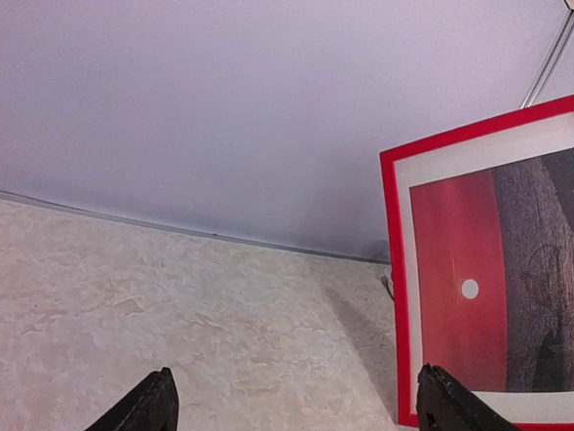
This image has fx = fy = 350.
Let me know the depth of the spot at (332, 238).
About 32.3 inches from the camera.

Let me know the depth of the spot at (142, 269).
About 20.1 inches from the camera.

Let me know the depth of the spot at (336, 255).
About 33.4 inches from the camera.

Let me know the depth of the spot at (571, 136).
About 12.3 inches from the camera.

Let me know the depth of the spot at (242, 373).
About 17.2 inches from the camera.

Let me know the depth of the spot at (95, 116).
About 19.0 inches from the camera.

